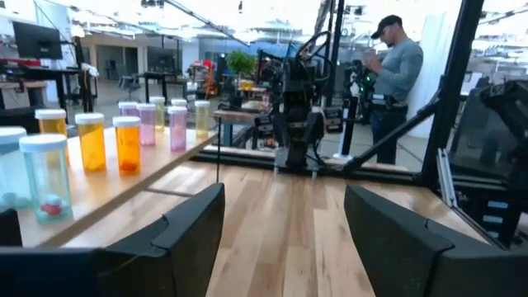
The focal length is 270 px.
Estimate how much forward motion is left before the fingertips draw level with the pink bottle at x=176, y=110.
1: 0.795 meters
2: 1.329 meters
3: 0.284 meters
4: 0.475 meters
3
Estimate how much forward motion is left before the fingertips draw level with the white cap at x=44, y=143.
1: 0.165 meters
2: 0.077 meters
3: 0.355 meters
2
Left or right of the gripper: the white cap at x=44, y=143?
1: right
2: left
2
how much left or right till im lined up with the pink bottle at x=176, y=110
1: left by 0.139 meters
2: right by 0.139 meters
1
